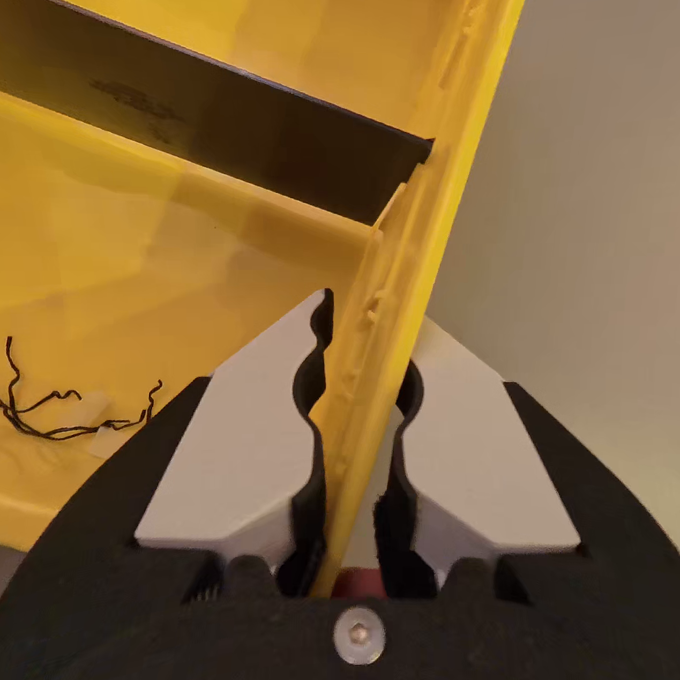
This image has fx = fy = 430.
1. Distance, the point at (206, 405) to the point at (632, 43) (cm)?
27.8 cm
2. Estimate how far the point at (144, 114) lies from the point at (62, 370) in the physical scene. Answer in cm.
10.7 cm
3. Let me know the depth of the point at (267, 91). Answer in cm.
12.5 cm
